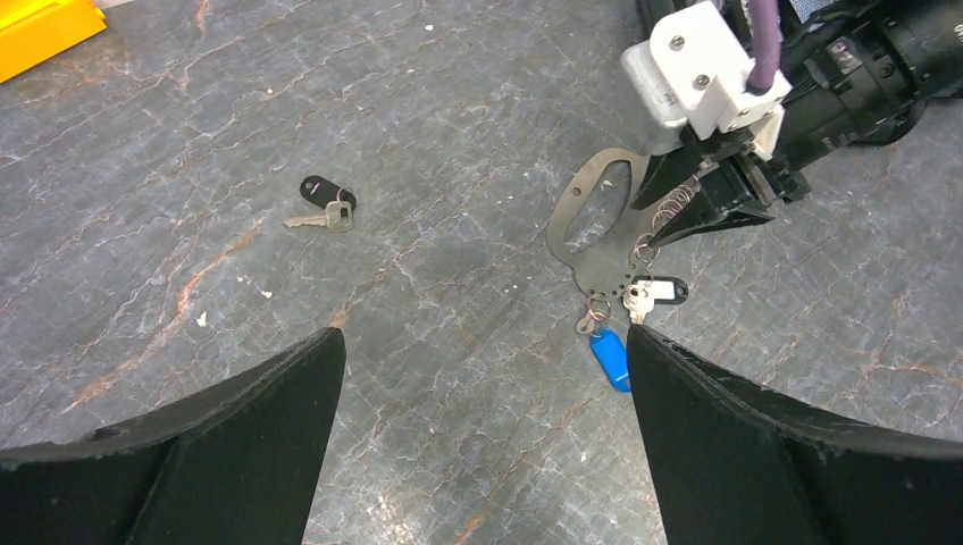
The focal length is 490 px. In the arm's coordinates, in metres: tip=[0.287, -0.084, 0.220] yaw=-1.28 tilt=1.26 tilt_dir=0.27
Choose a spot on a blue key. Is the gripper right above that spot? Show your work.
Blue key: pixel (606, 343)
Spot straight below the gripper: (471, 411)
Error right in the picture ≈ 0.100 m
Error up in the picture ≈ 0.048 m
Picture right, in the arm's axes = (cos(yaw), sin(yaw)) = (cos(-1.28), sin(-1.28)) = (0.287, -0.958)
Picture up, in the arm's axes = (-sin(yaw), cos(yaw)) = (0.958, 0.287)
Move = error right * picture right + error up * picture up = 0.100 * (0.287, -0.958) + 0.048 * (0.958, 0.287) = (0.075, -0.082) m
Goal = tip + move = (0.287, -0.084) + (0.075, -0.082) = (0.362, -0.166) m
Distance to move = sqrt(0.075^2 + (-0.082)^2) = 0.111 m
Lined up (within 0.02 m)? 0.111 >= 0.02, so no
